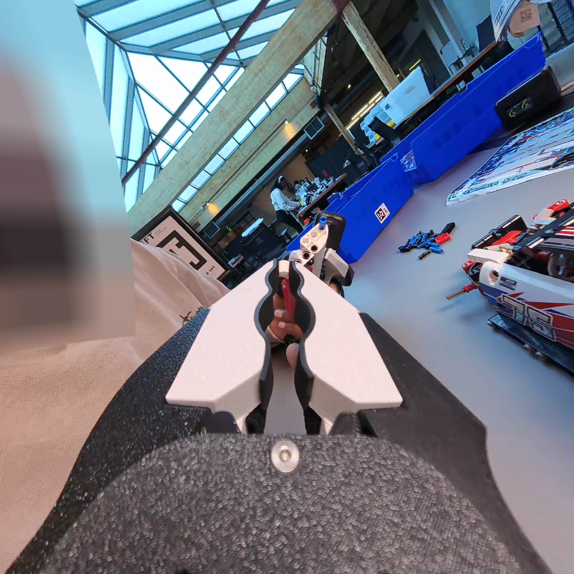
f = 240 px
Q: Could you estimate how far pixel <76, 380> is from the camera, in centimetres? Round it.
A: Approximately 21 centimetres.
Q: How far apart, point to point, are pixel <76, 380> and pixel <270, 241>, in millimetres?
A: They're about 3100 millimetres apart.
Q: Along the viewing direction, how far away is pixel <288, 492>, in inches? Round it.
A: It's 2 inches away.
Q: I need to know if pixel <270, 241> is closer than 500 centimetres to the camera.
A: Yes.
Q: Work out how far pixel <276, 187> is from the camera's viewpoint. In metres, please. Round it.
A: Estimated at 4.06 metres.
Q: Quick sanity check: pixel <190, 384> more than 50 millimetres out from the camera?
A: Yes.
